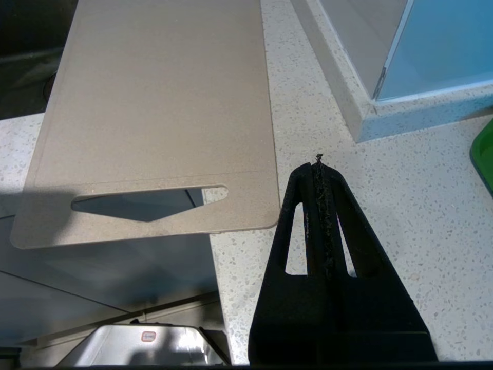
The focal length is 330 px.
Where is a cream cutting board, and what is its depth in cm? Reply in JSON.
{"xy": [158, 118], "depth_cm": 37.2}
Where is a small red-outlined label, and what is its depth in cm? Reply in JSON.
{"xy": [149, 334], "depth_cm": 83.2}
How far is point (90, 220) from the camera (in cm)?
31.5
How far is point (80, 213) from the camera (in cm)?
31.8
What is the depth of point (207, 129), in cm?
36.7
